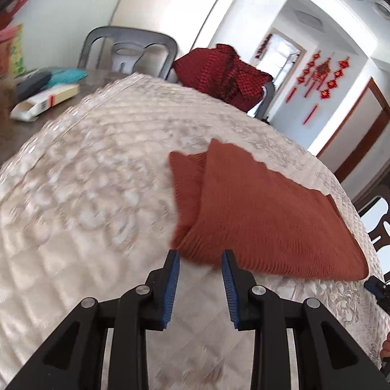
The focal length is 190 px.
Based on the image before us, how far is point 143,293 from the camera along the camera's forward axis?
0.227ft

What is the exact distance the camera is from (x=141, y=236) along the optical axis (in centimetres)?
13.4

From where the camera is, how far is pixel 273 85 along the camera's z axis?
68.6cm

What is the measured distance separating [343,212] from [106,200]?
0.503m

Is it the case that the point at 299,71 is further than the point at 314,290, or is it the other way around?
the point at 299,71

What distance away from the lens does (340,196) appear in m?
0.433

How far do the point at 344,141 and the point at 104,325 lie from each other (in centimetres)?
288.6

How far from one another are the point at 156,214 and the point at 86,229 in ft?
0.198

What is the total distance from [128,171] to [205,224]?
9.2 centimetres

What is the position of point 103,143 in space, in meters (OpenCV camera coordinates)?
(-0.107, -0.061, 0.190)

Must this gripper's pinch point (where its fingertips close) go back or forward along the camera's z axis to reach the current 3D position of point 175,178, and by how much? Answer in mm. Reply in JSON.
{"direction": "forward", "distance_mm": 58}

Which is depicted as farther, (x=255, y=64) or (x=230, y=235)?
(x=255, y=64)

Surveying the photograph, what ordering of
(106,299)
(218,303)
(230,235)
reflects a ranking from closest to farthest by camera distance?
(106,299) < (218,303) < (230,235)

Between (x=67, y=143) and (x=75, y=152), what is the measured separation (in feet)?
0.073

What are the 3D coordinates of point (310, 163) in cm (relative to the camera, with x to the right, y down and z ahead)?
(34.4, -9.8, 47.3)

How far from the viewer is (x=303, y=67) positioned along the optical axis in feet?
7.234

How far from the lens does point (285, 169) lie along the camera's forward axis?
34.6 cm

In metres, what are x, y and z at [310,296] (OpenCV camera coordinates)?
(0.126, 0.108, 0.149)

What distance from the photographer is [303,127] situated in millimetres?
2109

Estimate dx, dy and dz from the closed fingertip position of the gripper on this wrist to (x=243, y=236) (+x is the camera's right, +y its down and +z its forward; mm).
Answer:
(39, -7, 24)

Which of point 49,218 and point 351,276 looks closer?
point 49,218

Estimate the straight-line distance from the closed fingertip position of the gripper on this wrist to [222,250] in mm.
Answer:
22

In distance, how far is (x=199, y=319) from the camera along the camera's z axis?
10.5 centimetres

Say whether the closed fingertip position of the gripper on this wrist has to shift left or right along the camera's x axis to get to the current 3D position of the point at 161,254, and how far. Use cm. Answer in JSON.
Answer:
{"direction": "left", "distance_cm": 2.7}

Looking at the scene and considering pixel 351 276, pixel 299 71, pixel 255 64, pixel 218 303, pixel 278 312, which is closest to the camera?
pixel 278 312

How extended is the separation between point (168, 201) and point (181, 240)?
4.4cm

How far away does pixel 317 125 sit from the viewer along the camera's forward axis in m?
1.848
